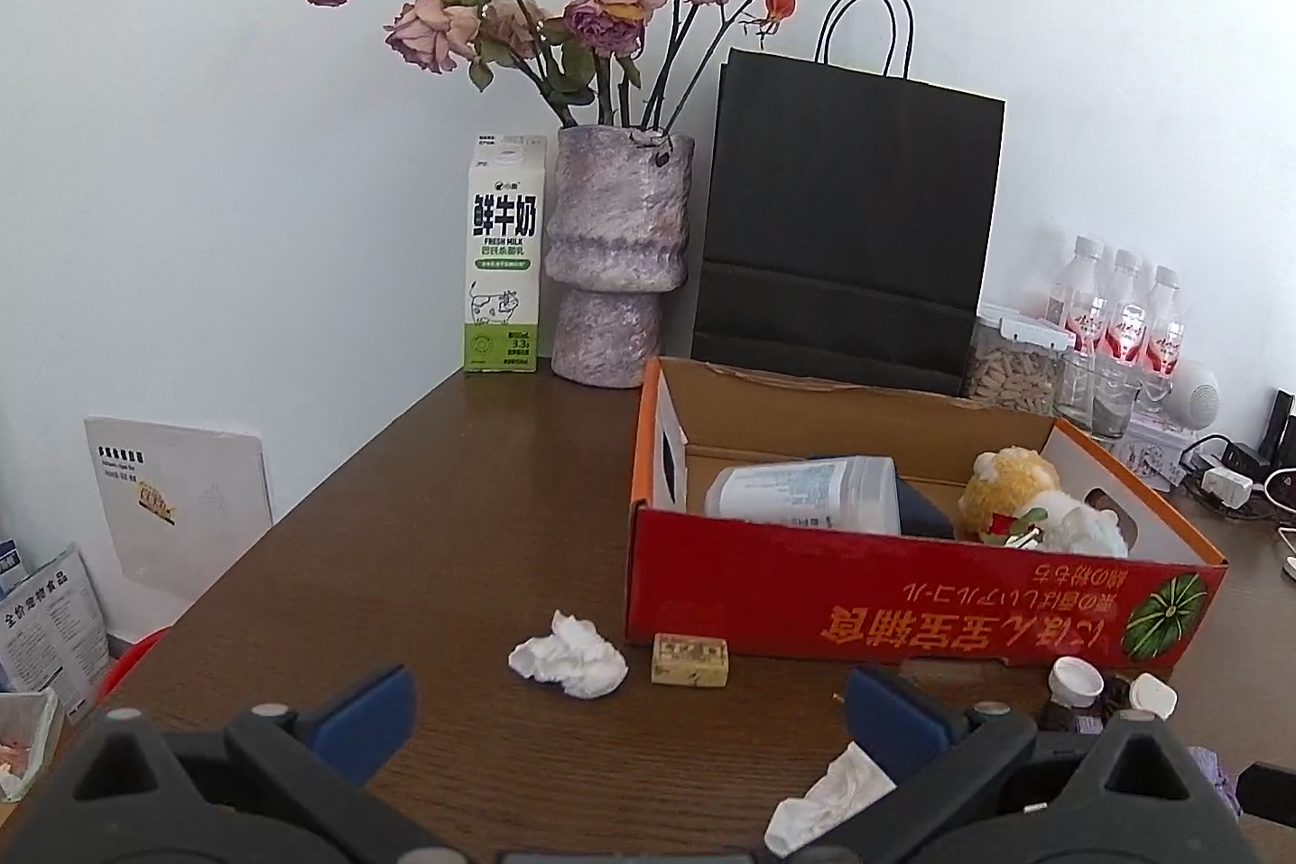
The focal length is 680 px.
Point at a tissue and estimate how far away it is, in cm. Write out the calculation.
Location: (574, 657)
Endpoints: (531, 639), (625, 676)
Span in pixels = sqrt((625 - 531)^2 + (676 - 639)^2) = 101 px
Actual span: about 4.1 cm
Distance = focal length * actual span / span in pixels = 680 * 4.1 / 101 = 27.6 cm
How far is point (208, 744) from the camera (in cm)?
8.1
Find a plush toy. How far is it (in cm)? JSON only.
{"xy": [1005, 482], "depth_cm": 37.6}
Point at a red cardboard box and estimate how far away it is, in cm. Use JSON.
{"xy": [764, 589], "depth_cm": 27.5}
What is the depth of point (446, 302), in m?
0.724
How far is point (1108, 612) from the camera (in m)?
0.272
